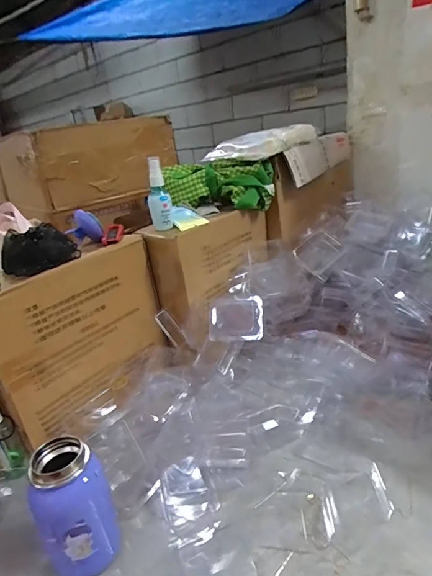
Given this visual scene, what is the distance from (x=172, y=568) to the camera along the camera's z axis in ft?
1.368

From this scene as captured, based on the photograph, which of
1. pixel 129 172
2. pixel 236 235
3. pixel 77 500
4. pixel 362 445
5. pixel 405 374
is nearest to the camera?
pixel 77 500

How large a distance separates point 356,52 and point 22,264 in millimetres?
906

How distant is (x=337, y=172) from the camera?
959 mm

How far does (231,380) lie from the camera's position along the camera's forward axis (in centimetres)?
66.1

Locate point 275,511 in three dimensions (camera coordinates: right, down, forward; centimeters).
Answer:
(7.0, 26.5, 45.7)

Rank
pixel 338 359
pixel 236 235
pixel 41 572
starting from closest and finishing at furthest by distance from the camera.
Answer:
pixel 41 572 < pixel 338 359 < pixel 236 235

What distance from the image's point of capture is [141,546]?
0.443m

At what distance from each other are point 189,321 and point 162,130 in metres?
0.477

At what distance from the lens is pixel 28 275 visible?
21.25 inches

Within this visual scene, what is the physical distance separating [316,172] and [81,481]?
74.5 cm

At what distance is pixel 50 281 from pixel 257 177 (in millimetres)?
439

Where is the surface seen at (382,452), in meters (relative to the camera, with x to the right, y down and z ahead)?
(0.217, 0.214, 0.503)

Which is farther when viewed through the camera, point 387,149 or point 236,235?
point 387,149

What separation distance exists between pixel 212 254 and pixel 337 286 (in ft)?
0.841

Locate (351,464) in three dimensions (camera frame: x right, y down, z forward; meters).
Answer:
(0.175, 0.229, 0.500)

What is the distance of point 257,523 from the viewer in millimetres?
448

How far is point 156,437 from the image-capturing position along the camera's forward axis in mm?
549

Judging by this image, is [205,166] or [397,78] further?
[397,78]

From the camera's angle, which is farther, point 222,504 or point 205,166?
point 205,166

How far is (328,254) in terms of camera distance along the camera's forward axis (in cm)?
75.5

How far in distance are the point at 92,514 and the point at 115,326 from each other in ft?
0.990

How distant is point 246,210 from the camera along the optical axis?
0.783m
